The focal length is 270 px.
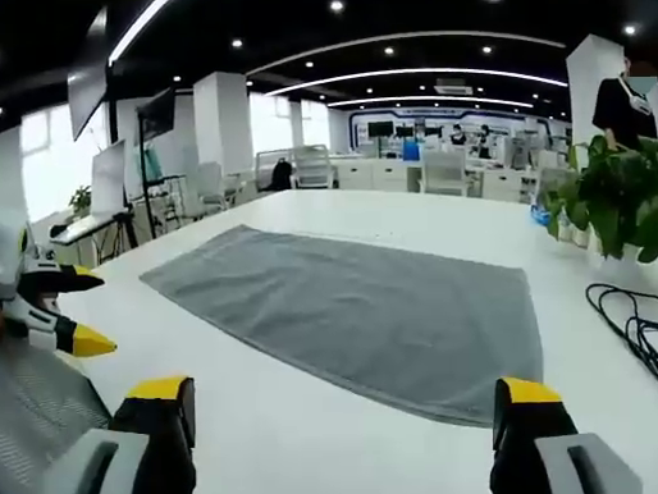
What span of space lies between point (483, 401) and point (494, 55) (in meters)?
5.500

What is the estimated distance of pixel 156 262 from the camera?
0.580m

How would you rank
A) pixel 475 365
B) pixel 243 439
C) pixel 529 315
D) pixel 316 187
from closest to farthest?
pixel 243 439, pixel 475 365, pixel 529 315, pixel 316 187

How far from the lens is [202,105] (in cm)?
395.2

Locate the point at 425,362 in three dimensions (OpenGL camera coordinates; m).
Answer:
(0.100, -0.119, -0.250)

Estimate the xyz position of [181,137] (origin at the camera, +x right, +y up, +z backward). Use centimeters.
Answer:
(-284.7, 214.0, -436.5)

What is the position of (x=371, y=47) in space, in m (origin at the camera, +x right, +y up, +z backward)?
(0.711, 3.524, -3.788)

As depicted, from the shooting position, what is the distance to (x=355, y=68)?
4742 millimetres

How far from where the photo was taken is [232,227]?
81.4 cm

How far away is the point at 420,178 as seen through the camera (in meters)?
2.870

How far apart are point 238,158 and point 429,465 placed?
16.391 ft

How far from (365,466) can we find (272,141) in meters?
6.469

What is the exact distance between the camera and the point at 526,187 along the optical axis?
2.119m

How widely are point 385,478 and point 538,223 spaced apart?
85.7 centimetres

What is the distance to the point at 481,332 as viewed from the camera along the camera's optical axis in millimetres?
281

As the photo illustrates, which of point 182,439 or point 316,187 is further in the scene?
point 316,187

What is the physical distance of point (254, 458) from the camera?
0.161 meters

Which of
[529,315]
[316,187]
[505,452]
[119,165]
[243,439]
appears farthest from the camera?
[316,187]

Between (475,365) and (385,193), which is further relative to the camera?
(385,193)

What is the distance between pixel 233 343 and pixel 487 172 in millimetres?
2738

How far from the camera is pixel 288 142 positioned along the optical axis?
627.3 centimetres

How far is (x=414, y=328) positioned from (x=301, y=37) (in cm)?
458.2

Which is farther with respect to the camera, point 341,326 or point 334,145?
point 334,145
